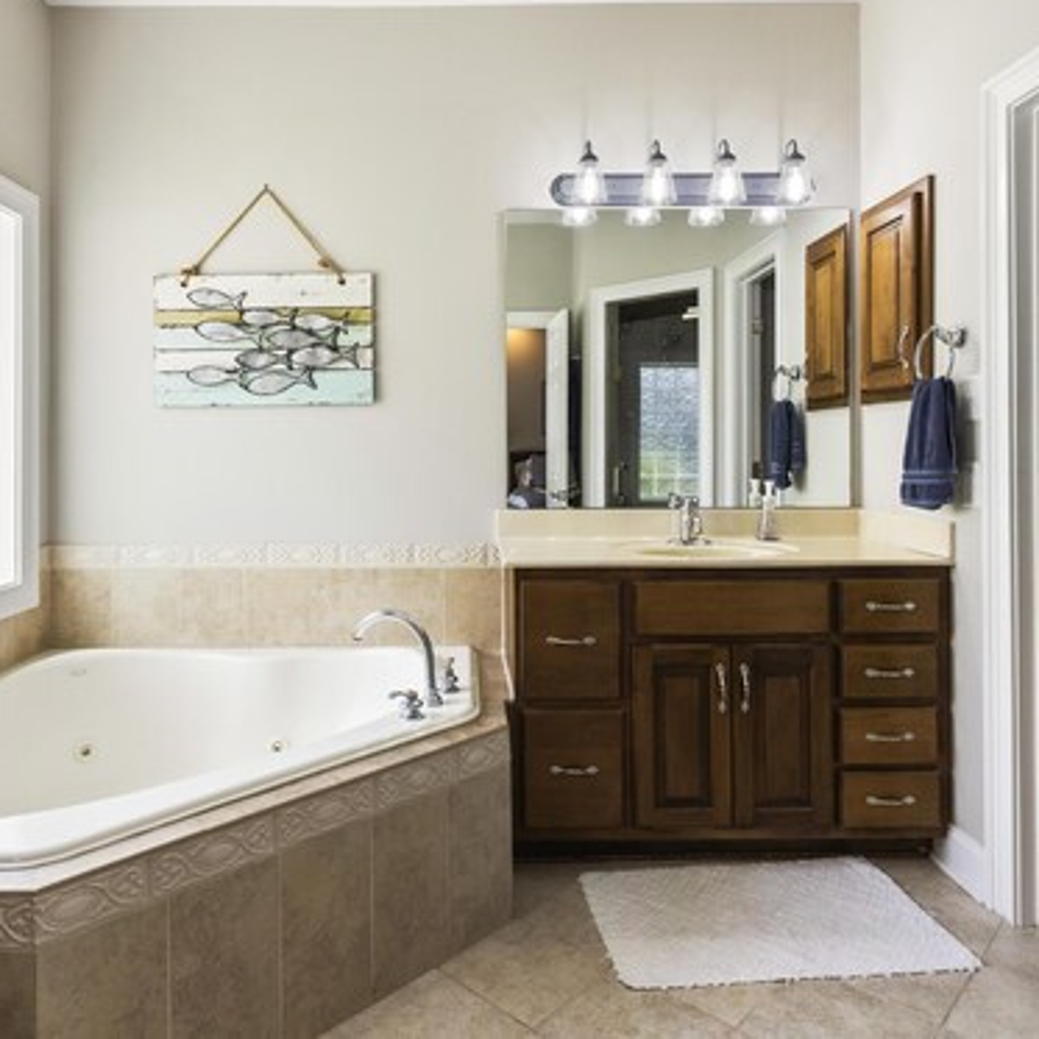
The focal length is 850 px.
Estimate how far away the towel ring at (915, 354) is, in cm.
225.6
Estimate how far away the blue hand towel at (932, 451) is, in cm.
218.0
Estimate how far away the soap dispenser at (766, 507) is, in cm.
275.5
